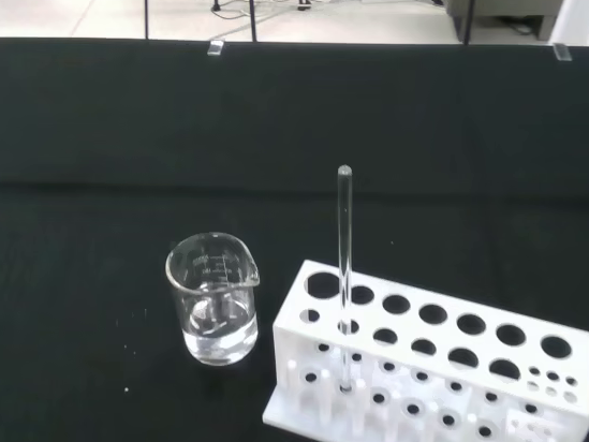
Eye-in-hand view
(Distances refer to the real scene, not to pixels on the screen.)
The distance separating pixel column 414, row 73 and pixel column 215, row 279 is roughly 18.6 inches.
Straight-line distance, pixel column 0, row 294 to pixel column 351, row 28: 82.8 inches.
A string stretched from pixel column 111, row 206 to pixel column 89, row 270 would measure 3.7 inches.
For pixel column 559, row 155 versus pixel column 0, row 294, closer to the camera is pixel column 0, row 294.
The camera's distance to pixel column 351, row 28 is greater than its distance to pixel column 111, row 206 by 70.6 inches.
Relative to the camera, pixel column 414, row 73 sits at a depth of 35.5 inches.
